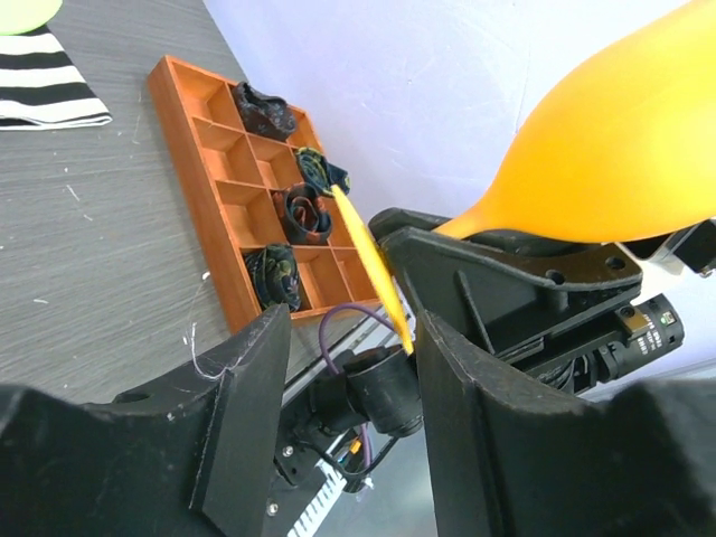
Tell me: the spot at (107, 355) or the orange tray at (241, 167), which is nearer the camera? The spot at (107, 355)
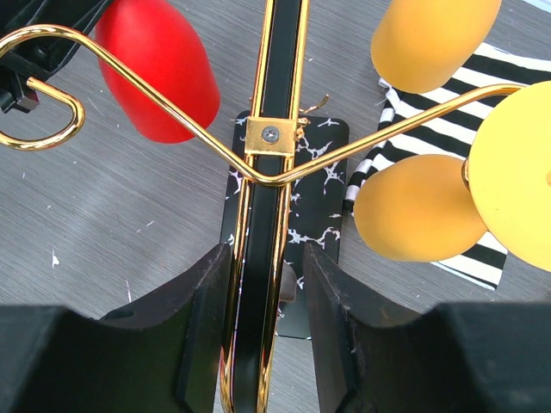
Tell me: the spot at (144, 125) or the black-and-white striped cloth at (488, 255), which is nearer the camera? The spot at (144, 125)
